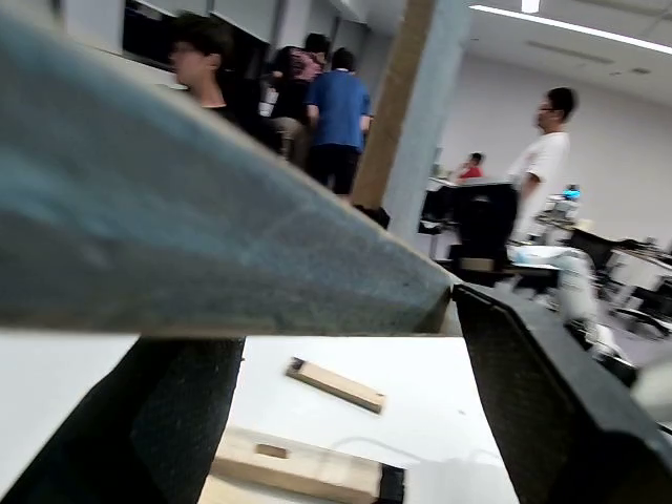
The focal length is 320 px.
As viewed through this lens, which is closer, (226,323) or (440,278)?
(226,323)

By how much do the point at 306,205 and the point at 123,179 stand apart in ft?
0.075

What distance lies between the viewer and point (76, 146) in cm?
3.4

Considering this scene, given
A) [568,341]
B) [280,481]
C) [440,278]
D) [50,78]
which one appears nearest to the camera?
[50,78]

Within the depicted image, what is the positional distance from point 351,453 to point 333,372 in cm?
10.2

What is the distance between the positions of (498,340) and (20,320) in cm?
7.8

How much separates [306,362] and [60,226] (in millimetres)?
394

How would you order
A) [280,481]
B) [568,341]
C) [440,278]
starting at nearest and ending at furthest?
[568,341] → [440,278] → [280,481]

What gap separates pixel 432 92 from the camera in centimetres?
14.9

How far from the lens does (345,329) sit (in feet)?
0.223

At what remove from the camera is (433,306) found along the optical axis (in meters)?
0.088

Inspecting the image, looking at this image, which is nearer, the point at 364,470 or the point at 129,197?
the point at 129,197

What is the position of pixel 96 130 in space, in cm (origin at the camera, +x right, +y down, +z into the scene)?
(-2.6, -1.5, 3.4)

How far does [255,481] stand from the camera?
265mm

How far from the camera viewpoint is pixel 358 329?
7.1 centimetres

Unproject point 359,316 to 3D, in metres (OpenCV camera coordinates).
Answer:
(0.003, 0.010, 0.068)

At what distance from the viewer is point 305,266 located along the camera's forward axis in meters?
0.052

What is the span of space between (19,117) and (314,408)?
372 millimetres

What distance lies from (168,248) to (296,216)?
0.018 m

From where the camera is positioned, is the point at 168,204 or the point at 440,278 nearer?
the point at 168,204

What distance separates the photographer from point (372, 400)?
39.1cm

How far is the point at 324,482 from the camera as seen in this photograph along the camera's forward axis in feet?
0.895

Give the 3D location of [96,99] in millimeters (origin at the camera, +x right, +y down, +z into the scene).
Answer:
(-25, -18, 32)
